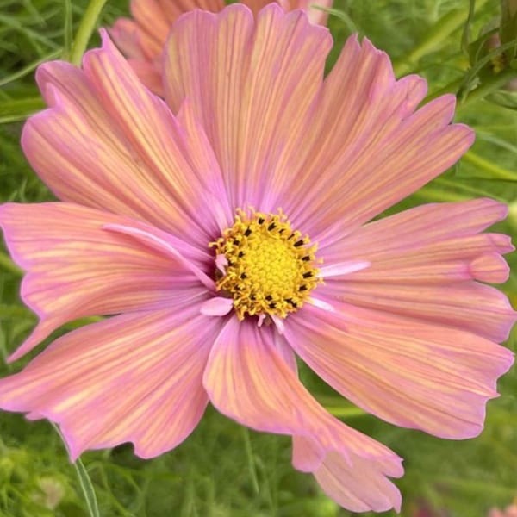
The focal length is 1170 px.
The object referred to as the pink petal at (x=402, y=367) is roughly 2.9 cm long.
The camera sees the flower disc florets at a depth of 16.3 cm.
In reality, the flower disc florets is 1.5 cm wide.
